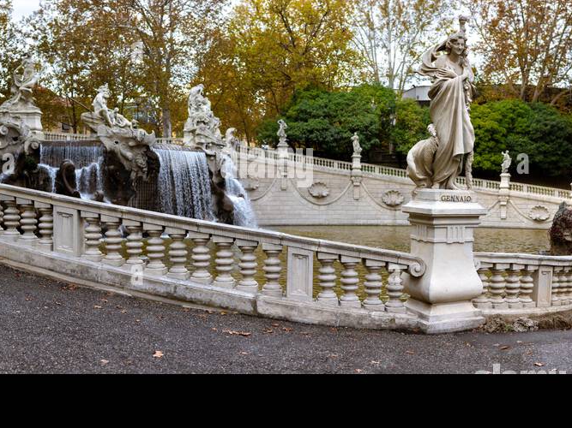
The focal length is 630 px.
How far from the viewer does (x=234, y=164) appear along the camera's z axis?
3182 cm

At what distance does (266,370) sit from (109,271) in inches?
127

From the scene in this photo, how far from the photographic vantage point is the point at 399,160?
41574 millimetres

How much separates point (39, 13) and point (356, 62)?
19767 millimetres

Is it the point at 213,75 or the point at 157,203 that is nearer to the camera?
the point at 157,203

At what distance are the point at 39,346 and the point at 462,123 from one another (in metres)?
4.86

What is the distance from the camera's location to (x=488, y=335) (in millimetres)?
6982

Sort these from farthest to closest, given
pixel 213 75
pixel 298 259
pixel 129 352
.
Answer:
1. pixel 213 75
2. pixel 298 259
3. pixel 129 352

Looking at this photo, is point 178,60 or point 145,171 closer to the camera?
point 145,171

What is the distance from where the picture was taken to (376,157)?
4174 cm

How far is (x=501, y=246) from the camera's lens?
2403cm

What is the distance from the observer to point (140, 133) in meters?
20.7

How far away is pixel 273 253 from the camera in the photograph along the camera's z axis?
7.12 m

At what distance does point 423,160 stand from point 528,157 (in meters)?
34.8

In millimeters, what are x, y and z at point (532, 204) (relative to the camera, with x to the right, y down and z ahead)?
(13048, -532, 34134)

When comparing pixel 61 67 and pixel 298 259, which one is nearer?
pixel 298 259

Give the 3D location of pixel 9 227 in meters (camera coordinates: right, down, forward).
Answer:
(-3.75, 0.18, 8.51)

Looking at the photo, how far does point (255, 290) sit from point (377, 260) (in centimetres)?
142

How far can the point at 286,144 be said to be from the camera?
33589 millimetres

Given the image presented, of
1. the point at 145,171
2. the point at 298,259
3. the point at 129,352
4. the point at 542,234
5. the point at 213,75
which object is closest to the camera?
the point at 129,352

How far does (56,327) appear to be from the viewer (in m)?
5.80

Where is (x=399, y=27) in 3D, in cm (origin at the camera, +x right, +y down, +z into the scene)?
(747, -1235, 4210)

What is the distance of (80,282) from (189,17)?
29.3 metres
